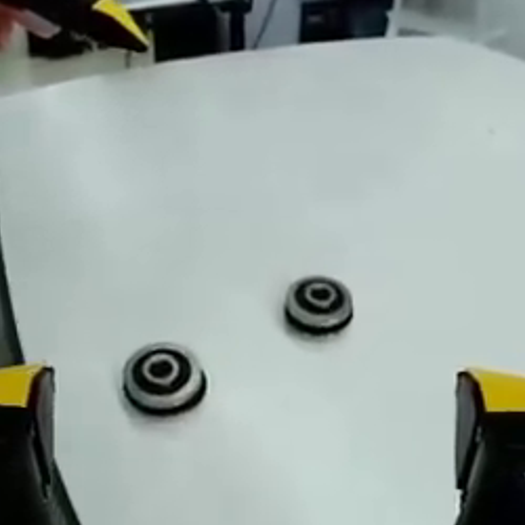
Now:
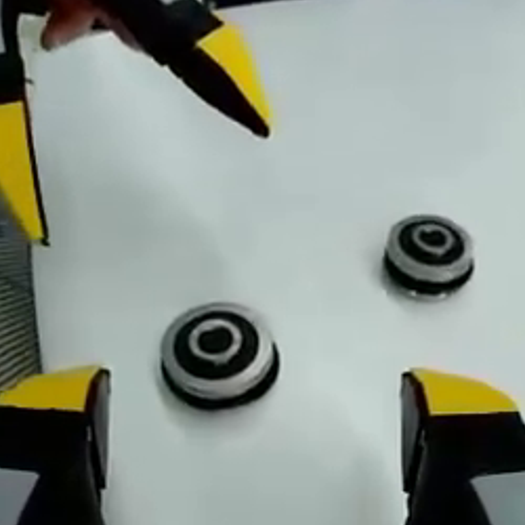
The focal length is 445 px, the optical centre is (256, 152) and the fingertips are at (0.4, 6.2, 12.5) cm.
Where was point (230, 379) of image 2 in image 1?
[172, 394]
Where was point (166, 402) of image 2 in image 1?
[125, 410]
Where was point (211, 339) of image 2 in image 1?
[158, 368]
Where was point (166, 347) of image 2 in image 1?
[127, 372]
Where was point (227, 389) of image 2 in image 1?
[170, 401]
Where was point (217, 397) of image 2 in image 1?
[163, 407]
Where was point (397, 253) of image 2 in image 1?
[293, 305]
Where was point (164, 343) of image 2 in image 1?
[125, 370]
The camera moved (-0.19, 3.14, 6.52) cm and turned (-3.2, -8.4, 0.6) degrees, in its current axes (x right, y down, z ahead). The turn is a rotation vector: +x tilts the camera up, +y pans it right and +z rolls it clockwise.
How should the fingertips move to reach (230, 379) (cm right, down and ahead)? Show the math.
Same point in image 1: (172, 394)
Lens distortion: too large to triangulate
Depth by eye: about 14.0 cm
Right of the camera: about -0.9 cm
Down from the camera: about 7.9 cm
Offset = (right, down, depth) - fingertips = (-0.9, 7.9, 14.0) - (0.4, 6.2, 12.5) = (-1.3, 1.7, 1.5) cm
Between the fingers? maybe
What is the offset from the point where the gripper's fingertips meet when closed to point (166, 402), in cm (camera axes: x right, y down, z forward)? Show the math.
Same point in image 1: (125, 410)
Lens distortion: too large to triangulate
Depth by eye: about 14.8 cm
Right of the camera: about -3.4 cm
Down from the camera: about 9.5 cm
Offset = (right, down, depth) - fingertips = (-3.4, 9.5, 14.8) - (0.4, 6.2, 12.5) = (-3.8, 3.3, 2.3) cm
Between the fingers? no
